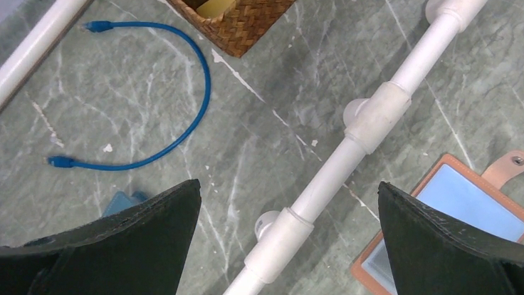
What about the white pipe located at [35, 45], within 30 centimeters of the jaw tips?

no

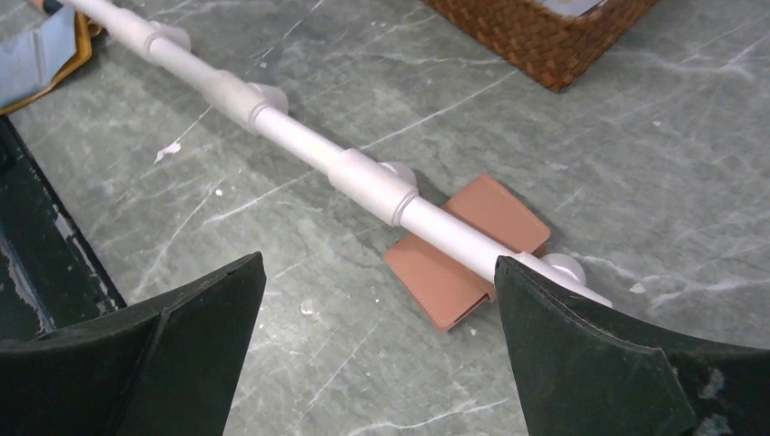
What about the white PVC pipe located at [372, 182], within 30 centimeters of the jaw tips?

yes

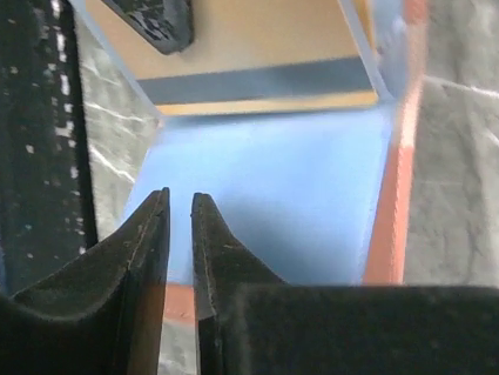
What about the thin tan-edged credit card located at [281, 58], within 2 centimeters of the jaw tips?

no

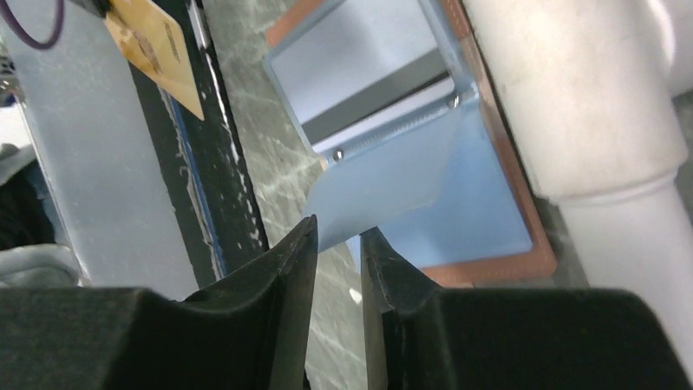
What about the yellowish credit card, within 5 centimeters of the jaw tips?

no

